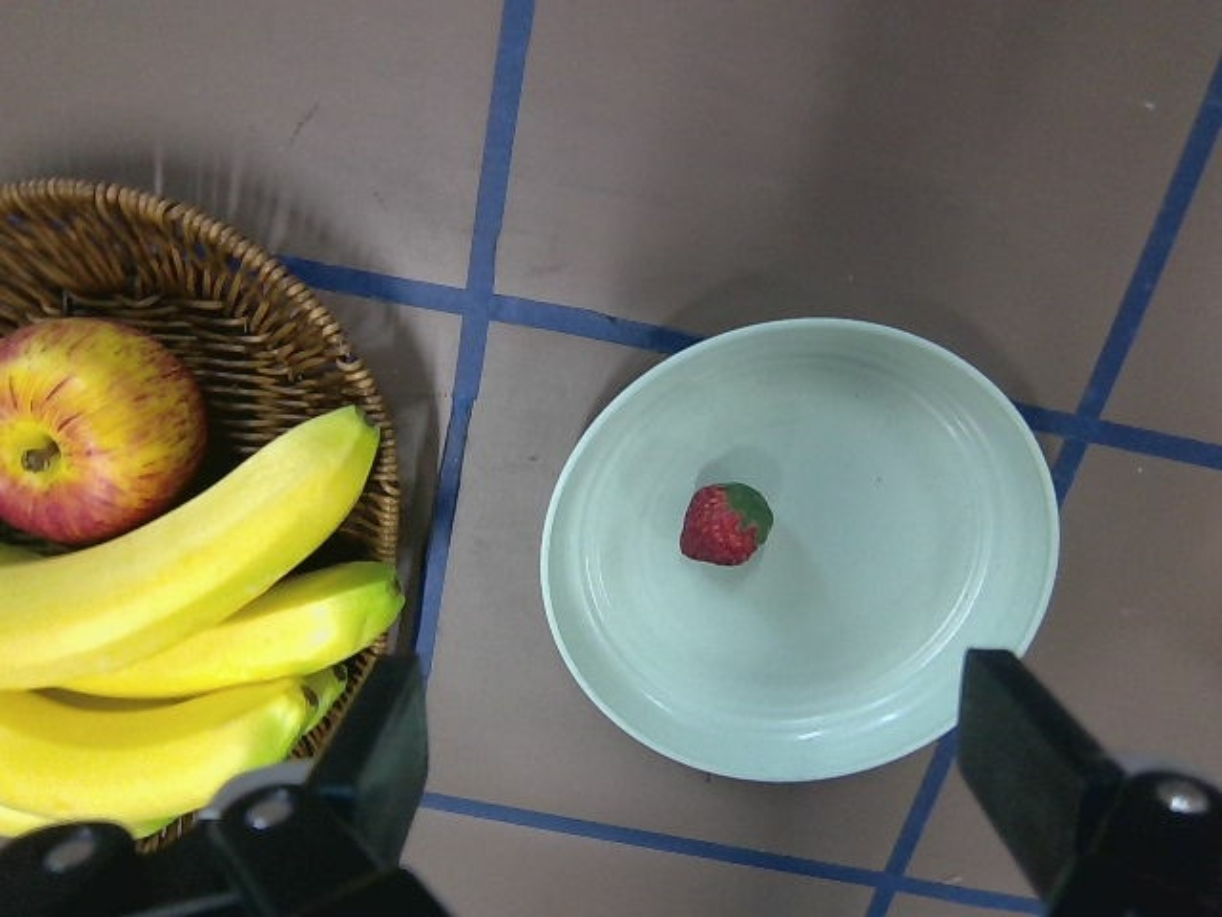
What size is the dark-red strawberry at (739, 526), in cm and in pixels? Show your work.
Actual size ≈ 3.1 cm
Edges: (687, 515), (769, 533)
Size in the image = √((769 - 687)² + (533 - 515)²) = 84 px
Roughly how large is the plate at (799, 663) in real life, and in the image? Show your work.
Actual size ≈ 19.4 cm
Edges: (543, 550), (1056, 550)
Size in the image = 1056 - 543 = 513 px
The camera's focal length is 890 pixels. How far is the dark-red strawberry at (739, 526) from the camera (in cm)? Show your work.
Distance from the camera = focal length × actual size / size in the image = 890 × 3.1 / 84 = 32.8 cm
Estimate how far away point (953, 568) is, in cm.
35.9
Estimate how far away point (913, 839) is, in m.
0.418
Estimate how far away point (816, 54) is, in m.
0.302
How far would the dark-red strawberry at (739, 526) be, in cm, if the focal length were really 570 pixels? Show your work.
Distance from the camera = focal length × actual size / size in the image = 570 × 3.1 / 84 = 21.0 cm
